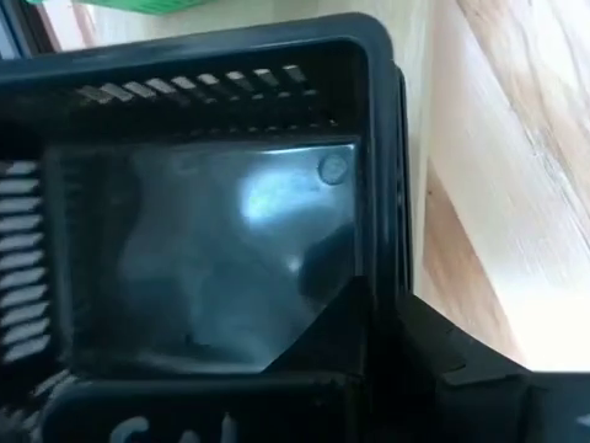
(1) Compare the depth of the spot at pixel (x=59, y=326) and the spot at pixel (x=476, y=207). Which is farther? Answer in a sentence.
Solution: Between the spot at pixel (x=59, y=326) and the spot at pixel (x=476, y=207), the object deeper in the scene is the spot at pixel (x=59, y=326).
(2) How far into the scene is the spot at pixel (x=568, y=325), counting from the camera? Answer in a sentence.
Solution: The distance between the lens and the spot at pixel (x=568, y=325) is 6.3 inches.
(3) Is the spot at pixel (x=307, y=188) less than 4 inches away from where the picture was taken?
Solution: No
(4) If I'm looking through this camera, how far away is the spot at pixel (x=498, y=67)? Answer in a sentence.
Solution: The estimated depth of the spot at pixel (x=498, y=67) from the camera is 6.7 inches.
(5) What's the distance to the spot at pixel (x=301, y=187) from the camera position? Answer in a sentence.
Solution: The distance from the camera to the spot at pixel (x=301, y=187) is 7.1 inches.
(6) Distance of the spot at pixel (x=461, y=177) from the lens? Answer in a sentence.
Solution: The spot at pixel (x=461, y=177) lies at roughly 7.2 inches from the camera.
(7) Distance between the spot at pixel (x=476, y=207) and the spot at pixel (x=301, y=187) please
Answer in a sentence.
Solution: The spot at pixel (x=476, y=207) and the spot at pixel (x=301, y=187) sit about 3.2 inches from each other.
